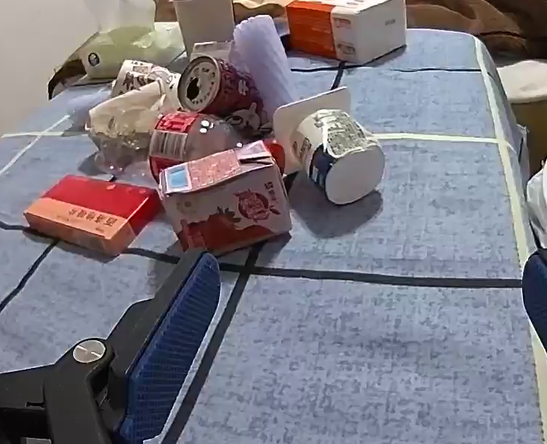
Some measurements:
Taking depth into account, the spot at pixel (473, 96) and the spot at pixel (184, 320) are 385 mm apart.
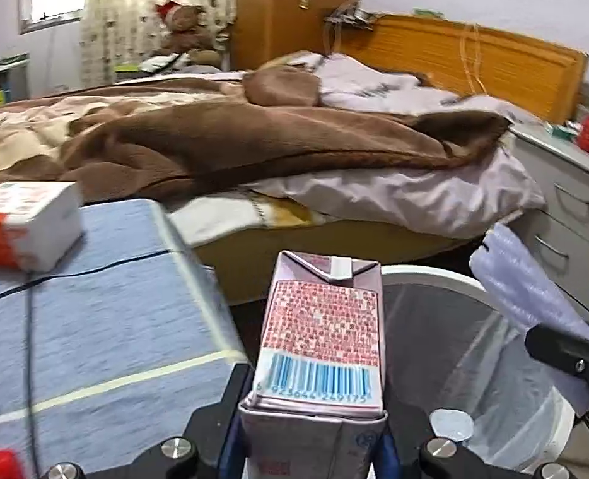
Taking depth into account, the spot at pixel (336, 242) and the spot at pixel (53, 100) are 1467 mm apart.
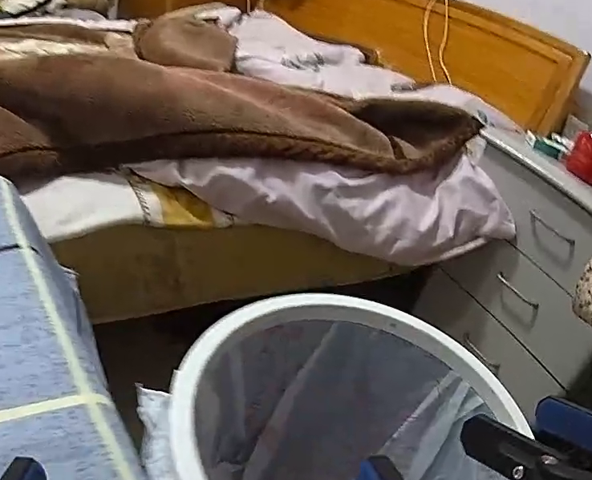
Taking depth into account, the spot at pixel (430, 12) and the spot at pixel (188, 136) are 1042 mm apart.
